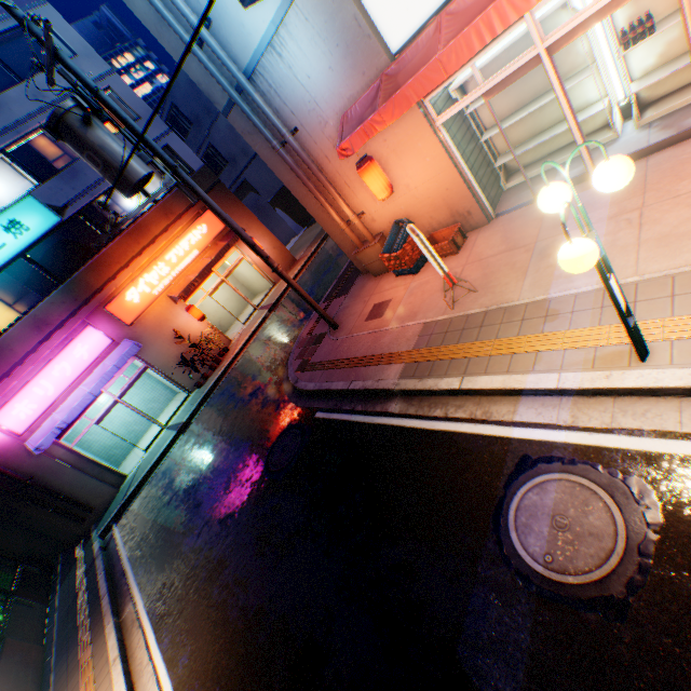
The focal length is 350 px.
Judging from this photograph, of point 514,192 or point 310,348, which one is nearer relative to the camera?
point 514,192

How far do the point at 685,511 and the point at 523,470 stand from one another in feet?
4.55

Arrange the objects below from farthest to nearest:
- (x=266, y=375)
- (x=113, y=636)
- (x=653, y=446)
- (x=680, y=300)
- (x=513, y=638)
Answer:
(x=266, y=375) → (x=113, y=636) → (x=680, y=300) → (x=653, y=446) → (x=513, y=638)

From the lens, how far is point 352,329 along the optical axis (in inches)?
364

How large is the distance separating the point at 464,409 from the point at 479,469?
3.25ft

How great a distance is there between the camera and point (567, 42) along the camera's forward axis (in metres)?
5.26

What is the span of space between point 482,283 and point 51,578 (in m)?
17.6

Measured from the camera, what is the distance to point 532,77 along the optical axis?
7.05m

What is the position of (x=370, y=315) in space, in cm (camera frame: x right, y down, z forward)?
(66, -78, 903)

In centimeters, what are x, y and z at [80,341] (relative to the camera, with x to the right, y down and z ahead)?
(-1074, -15, 1400)

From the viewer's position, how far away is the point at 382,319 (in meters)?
8.47

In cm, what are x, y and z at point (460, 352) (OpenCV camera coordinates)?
(193, 12, 579)

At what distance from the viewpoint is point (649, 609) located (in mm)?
2727

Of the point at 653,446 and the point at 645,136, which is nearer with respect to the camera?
the point at 653,446

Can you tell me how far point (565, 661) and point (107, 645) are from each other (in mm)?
8941

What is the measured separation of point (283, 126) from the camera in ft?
26.5

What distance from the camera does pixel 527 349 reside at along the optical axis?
16.1ft

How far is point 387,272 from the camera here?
400 inches

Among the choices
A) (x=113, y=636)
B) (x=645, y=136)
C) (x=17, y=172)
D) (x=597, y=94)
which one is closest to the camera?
(x=645, y=136)

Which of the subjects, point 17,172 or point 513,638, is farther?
point 17,172

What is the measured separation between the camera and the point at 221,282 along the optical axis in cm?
1823

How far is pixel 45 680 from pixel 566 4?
17.3m

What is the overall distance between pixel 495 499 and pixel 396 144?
23.2ft
